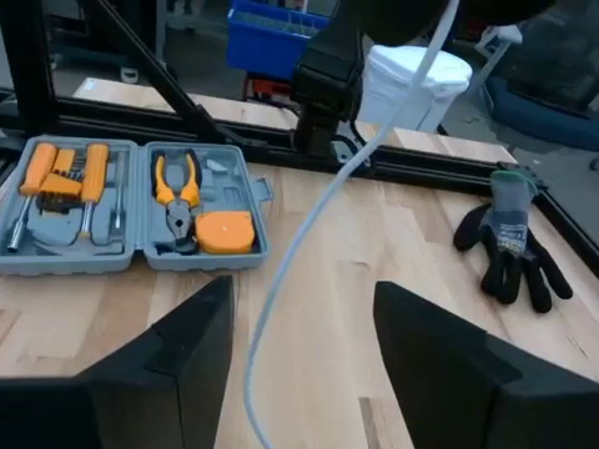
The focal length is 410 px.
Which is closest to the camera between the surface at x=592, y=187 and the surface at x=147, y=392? the surface at x=147, y=392
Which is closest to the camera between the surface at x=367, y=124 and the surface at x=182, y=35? the surface at x=367, y=124
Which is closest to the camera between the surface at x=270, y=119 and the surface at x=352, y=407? the surface at x=352, y=407
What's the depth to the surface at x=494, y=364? 6.6 centimetres
